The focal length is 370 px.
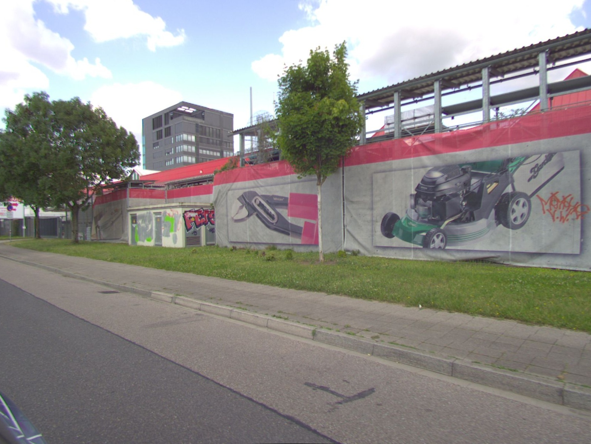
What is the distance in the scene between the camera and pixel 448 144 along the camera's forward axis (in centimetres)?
1135

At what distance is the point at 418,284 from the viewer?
8.23 m

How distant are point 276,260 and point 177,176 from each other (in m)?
41.6

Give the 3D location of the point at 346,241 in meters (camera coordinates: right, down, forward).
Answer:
(1.93, 0.70, 14.01)

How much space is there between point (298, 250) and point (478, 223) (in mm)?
7296

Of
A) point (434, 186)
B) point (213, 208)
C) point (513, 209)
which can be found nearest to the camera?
point (513, 209)

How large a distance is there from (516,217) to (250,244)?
11.4 m

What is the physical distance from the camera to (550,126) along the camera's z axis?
31.2 feet

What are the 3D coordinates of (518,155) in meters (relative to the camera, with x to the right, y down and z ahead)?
(6.11, -1.76, 10.04)

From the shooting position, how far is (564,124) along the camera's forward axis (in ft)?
30.6

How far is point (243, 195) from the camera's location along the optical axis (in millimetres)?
18109

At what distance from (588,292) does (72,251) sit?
84.1ft

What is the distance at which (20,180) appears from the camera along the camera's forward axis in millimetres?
23537

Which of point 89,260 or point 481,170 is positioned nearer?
point 481,170

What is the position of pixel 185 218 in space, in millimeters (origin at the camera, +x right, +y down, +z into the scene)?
(-6719, -239, 22557)

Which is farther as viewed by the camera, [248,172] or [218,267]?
[248,172]

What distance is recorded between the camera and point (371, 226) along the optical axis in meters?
13.3

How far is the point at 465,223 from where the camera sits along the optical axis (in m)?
11.1

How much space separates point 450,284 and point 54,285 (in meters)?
11.3

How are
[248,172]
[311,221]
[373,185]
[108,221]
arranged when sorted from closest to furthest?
[373,185] → [311,221] → [248,172] → [108,221]

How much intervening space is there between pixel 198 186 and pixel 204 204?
2780 mm

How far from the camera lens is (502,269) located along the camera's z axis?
9.99 meters

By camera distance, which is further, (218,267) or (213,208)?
(213,208)
